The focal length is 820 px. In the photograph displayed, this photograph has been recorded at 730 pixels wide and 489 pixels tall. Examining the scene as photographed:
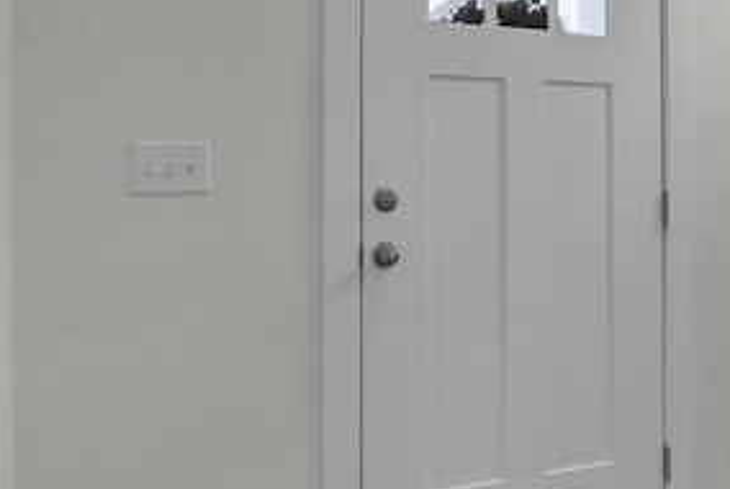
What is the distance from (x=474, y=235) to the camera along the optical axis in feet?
7.04

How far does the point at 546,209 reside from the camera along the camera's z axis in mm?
2192

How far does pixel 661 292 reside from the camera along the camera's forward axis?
230cm

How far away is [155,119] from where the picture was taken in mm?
1931

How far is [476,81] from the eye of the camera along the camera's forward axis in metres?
2.12

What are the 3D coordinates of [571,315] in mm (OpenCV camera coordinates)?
(578, 196, 2228)

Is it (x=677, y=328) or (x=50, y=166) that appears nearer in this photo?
(x=50, y=166)

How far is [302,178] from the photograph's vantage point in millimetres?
2017

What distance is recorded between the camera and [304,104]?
201 centimetres

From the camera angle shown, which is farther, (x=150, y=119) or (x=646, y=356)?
(x=646, y=356)

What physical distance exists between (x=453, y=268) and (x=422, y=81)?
0.49 meters

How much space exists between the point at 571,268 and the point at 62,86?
52.0 inches

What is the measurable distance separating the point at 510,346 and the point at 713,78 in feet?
3.34

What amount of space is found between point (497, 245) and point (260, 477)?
806 millimetres

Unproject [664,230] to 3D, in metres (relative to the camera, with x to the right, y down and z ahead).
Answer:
(0.88, -0.04, 2.29)

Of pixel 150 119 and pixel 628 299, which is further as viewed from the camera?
pixel 628 299

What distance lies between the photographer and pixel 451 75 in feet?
6.88

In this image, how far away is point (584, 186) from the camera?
7.30 feet

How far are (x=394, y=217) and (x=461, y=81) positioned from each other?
398 mm

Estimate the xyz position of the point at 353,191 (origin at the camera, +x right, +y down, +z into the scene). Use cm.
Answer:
(-2, -13, 203)

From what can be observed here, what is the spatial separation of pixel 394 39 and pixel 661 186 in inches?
35.1
